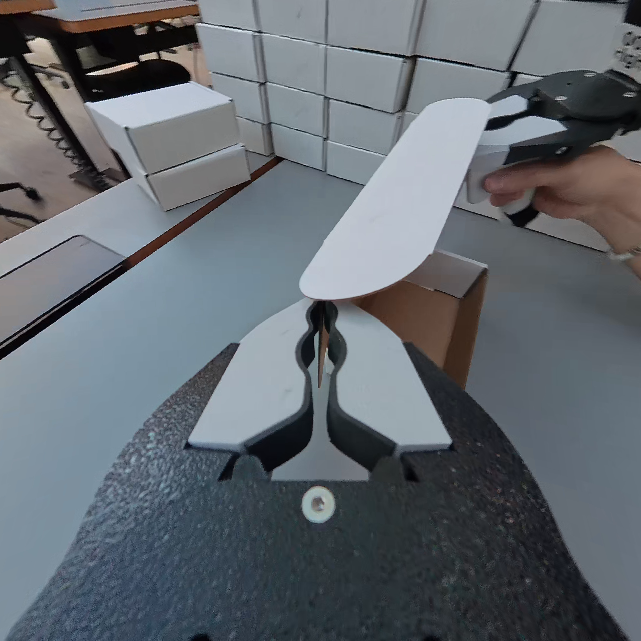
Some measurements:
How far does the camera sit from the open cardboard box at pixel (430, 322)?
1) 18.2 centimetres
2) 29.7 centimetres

2)

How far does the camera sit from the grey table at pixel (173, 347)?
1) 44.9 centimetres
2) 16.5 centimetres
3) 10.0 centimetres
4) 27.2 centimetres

4)

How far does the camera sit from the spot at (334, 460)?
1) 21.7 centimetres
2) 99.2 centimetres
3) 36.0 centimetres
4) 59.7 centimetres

1)

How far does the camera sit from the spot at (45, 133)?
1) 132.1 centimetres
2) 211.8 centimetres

2)

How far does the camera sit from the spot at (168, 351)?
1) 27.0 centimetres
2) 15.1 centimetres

1)

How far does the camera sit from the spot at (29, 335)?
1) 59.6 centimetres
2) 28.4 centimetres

2)

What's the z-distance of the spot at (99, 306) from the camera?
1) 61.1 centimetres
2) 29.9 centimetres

2)

